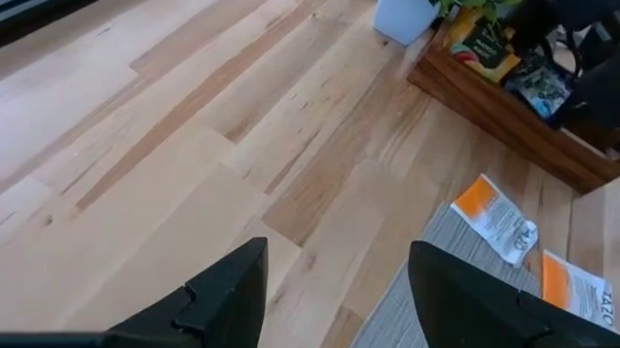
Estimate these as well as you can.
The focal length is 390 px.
what is distance of the mat @ [404, 324] to the camera
No need to be exact.
11 inches
Which is farther out, point [504, 8] or point [281, 257]?
Point [504, 8]
For point [510, 210] and point [608, 98], how much farther from the camera is the first? No need to be exact.
4 inches
How far does the camera sit from point [370, 75]? No need to be exact.
16 inches
